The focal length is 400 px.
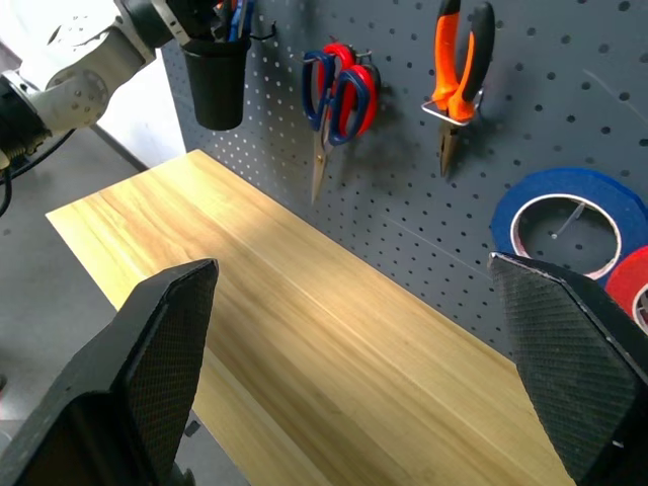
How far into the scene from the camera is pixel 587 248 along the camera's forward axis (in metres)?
0.325

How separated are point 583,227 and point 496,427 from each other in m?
0.218

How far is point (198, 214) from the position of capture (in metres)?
0.650

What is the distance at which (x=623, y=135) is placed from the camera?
270 mm

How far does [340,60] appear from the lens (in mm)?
371

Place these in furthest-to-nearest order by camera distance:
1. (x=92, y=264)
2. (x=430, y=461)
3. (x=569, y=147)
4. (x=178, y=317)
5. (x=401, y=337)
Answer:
(x=92, y=264) > (x=401, y=337) > (x=430, y=461) > (x=569, y=147) > (x=178, y=317)

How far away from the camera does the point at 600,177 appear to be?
28.4cm

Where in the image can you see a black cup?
(218, 67)

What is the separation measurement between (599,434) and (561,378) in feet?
0.036

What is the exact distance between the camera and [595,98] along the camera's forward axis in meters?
0.271

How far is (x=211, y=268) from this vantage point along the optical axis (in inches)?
3.85

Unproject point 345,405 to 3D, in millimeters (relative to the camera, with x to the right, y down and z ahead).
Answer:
(29, 173, 423)

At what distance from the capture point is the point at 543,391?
8.0 cm

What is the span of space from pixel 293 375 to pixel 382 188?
0.237 metres

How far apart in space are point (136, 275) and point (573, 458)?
570mm

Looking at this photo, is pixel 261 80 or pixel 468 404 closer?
pixel 468 404

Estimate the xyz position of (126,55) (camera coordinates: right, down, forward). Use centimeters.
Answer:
(-16.3, -15.9, 33.5)

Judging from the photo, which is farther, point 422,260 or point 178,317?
point 422,260
